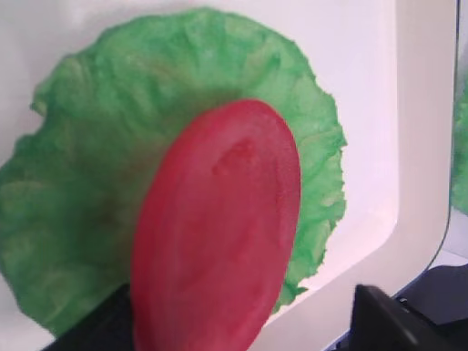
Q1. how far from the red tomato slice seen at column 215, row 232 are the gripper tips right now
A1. The red tomato slice seen at column 215, row 232 sits 2.2 centimeters from the gripper's fingertips.

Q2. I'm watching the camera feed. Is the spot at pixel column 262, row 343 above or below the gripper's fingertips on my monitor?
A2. In the photo, the spot at pixel column 262, row 343 is below the gripper's fingertips.

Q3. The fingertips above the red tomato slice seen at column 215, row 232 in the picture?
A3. No.

